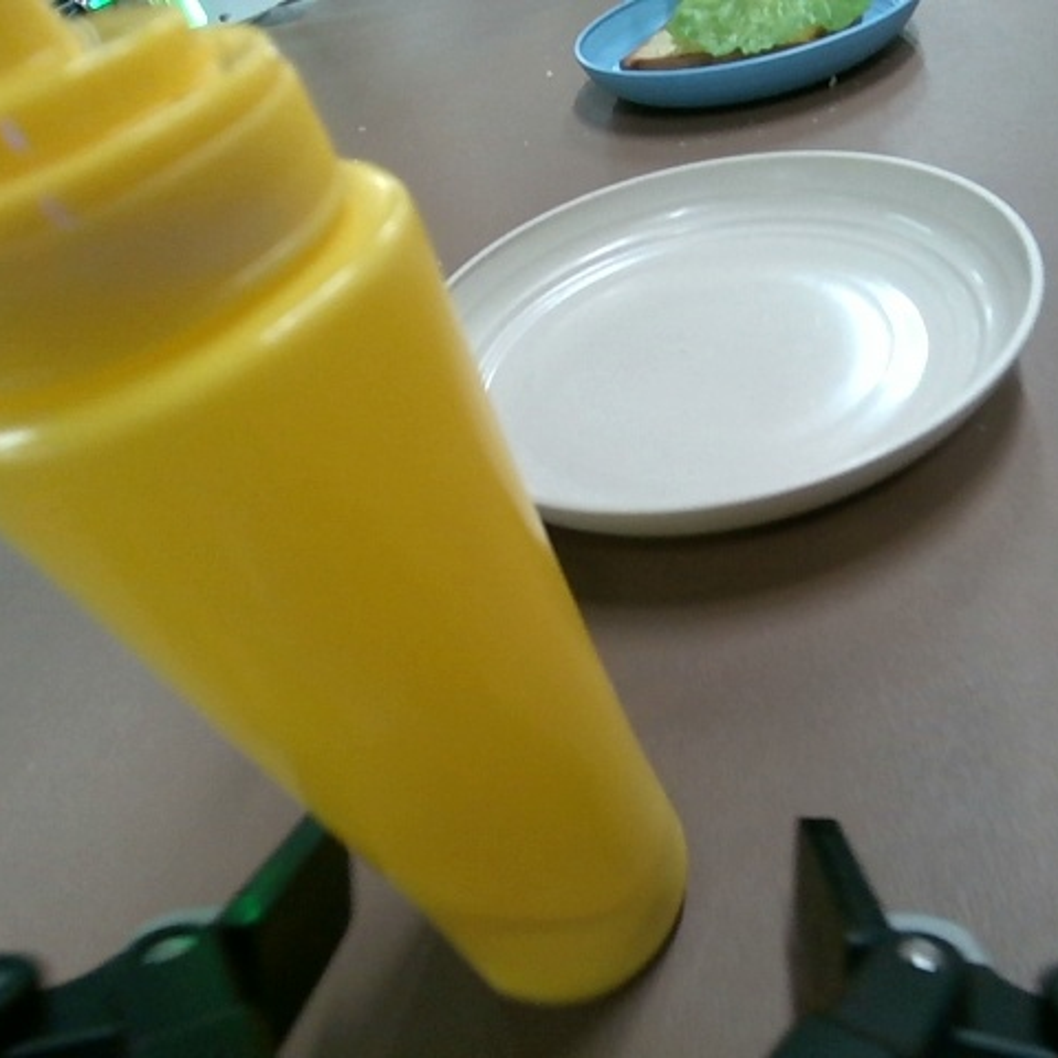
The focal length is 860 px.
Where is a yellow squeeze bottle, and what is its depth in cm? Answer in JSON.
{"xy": [206, 395], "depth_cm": 5.9}
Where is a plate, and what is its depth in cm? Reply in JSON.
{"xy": [721, 342], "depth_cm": 28.1}
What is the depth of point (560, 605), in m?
0.10
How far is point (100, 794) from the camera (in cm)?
20.9
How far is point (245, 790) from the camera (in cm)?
20.1
